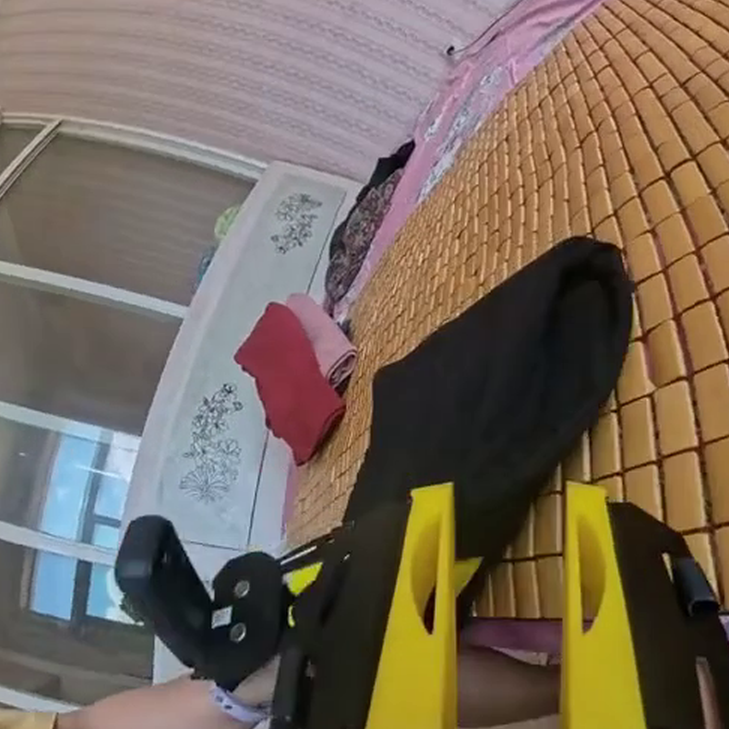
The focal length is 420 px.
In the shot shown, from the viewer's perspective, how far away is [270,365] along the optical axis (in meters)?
0.959

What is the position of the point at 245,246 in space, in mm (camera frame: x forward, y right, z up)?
(1718, -486, 474)

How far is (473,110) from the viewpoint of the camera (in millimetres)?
849

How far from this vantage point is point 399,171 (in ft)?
4.230

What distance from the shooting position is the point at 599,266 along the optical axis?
0.243m

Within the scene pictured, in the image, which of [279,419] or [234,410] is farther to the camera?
[234,410]

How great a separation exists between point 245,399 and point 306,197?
948 millimetres

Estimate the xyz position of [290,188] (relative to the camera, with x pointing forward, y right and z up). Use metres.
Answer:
(1.883, -0.358, 0.779)

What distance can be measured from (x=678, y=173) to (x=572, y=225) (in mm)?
103

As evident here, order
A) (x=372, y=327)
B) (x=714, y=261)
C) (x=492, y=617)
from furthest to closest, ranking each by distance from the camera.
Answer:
(x=372, y=327)
(x=492, y=617)
(x=714, y=261)

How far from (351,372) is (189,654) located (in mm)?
700

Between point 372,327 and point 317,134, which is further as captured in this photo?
point 317,134

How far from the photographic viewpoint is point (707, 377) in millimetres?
153

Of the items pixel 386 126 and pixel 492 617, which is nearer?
pixel 492 617

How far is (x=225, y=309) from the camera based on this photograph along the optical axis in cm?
157.6

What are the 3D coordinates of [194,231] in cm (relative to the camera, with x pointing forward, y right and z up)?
(191.4, -78.8, 61.8)

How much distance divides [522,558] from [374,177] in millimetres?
1518

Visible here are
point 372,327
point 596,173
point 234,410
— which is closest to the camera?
point 596,173

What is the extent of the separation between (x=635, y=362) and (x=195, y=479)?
4.394 feet

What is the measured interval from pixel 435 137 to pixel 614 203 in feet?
3.173

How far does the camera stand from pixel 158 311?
1657 millimetres

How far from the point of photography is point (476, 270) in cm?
47.4

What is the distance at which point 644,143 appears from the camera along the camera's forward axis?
0.838 feet
